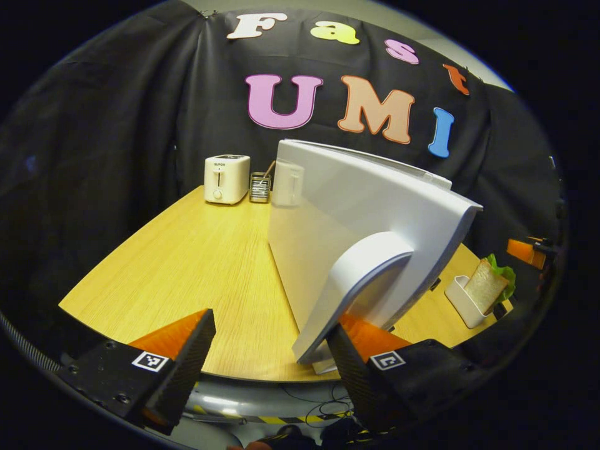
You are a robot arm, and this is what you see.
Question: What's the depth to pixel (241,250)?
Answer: ~15.3 inches.

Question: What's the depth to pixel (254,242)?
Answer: ~16.8 inches.

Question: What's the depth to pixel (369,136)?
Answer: ~27.9 inches.

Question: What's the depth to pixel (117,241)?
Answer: ~17.4 inches.

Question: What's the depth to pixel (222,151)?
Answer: ~28.7 inches.

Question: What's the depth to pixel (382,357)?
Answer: ~2.8 inches.

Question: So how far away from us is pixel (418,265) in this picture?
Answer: ~3.4 inches.

